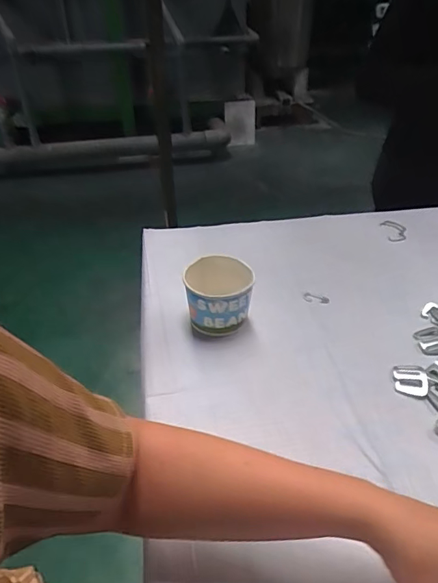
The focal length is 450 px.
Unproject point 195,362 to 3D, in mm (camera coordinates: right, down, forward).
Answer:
(-31, 92, 585)

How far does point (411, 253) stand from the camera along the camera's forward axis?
757 mm

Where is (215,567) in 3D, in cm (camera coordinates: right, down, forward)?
(-0.3, 23.1, 38.0)

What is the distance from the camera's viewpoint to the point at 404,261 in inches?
28.95

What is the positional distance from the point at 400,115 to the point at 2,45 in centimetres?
198.7

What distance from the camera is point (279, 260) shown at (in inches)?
28.72

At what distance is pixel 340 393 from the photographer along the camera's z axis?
537 millimetres

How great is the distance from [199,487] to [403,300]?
44.7 cm

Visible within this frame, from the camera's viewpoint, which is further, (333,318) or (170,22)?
(170,22)

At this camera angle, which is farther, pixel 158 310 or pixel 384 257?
pixel 384 257

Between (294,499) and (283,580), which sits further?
(283,580)

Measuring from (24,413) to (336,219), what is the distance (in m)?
0.734

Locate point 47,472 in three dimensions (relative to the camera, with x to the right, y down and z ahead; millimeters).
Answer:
(-87, 92, 230)

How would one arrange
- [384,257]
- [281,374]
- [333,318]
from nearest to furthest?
[281,374] → [333,318] → [384,257]

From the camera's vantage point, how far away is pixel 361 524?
0.317m

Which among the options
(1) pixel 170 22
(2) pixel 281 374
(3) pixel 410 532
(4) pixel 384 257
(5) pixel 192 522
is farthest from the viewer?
(1) pixel 170 22

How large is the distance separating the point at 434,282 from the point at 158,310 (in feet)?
1.372

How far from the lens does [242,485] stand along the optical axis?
0.338 metres

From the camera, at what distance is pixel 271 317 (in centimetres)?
64.1

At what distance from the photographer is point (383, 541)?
1.018 feet

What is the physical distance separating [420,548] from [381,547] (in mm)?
25

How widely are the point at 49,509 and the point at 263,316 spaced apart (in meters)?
0.432

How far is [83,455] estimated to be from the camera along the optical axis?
0.261 meters
